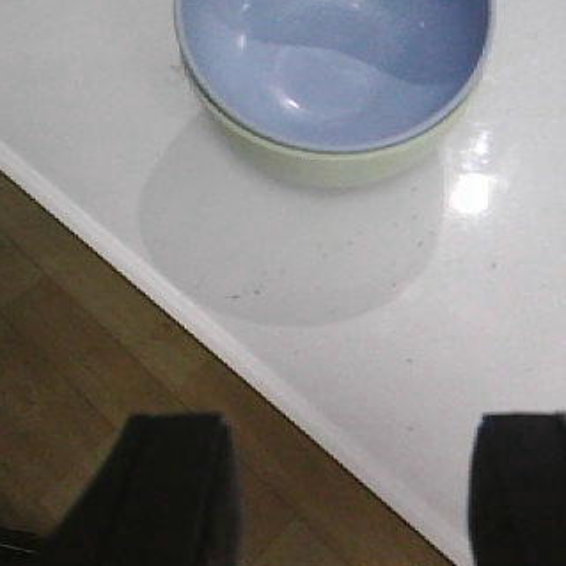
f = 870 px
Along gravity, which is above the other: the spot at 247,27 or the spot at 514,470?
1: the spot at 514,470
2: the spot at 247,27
1
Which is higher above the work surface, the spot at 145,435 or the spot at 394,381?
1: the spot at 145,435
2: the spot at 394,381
1
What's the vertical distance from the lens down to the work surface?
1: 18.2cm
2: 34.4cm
2
